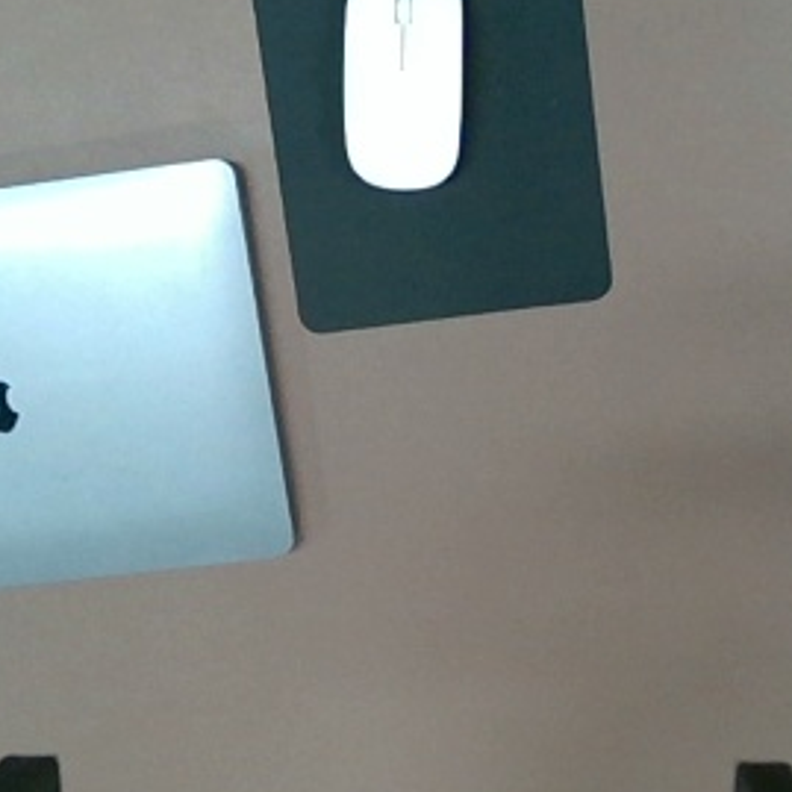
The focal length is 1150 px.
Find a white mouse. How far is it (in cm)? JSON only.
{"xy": [404, 36], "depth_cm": 55.1}
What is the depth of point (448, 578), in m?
0.628
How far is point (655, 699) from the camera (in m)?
0.638
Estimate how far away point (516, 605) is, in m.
0.629
